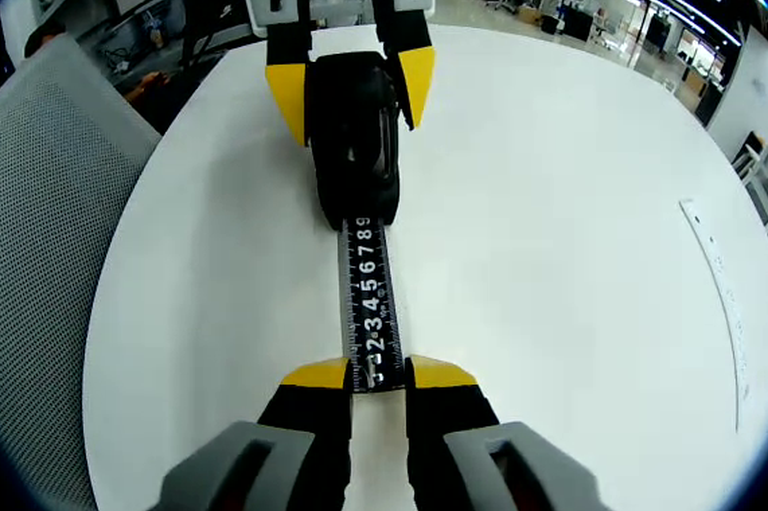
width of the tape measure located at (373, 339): 2.3 cm
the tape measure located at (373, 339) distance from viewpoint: 12.0 cm
